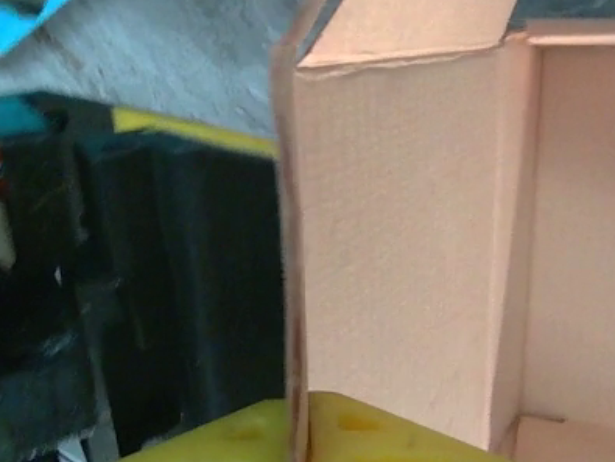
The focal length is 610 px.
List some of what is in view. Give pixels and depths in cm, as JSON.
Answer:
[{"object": "box", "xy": [402, 243], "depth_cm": 13.0}]

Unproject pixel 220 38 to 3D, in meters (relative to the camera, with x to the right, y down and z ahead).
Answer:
(-0.037, -0.081, 0.251)

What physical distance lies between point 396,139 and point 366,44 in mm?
22

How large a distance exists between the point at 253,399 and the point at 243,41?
0.173 meters

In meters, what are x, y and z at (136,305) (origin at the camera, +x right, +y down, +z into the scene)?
(-0.029, 0.013, 0.104)

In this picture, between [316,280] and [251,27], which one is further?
[251,27]

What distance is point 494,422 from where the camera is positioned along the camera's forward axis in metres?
0.209

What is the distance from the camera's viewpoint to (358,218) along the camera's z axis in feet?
0.375

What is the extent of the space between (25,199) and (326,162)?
0.049 metres

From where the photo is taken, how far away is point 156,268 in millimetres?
105

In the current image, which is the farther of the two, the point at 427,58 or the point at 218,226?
the point at 427,58

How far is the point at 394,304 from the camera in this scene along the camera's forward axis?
0.132 meters

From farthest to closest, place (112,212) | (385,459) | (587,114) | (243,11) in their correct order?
(243,11) → (587,114) → (112,212) → (385,459)

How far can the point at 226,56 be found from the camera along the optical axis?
25.2cm

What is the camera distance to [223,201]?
0.333 feet

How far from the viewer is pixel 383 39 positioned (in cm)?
10.9

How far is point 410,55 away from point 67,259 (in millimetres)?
73

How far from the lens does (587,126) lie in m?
0.198
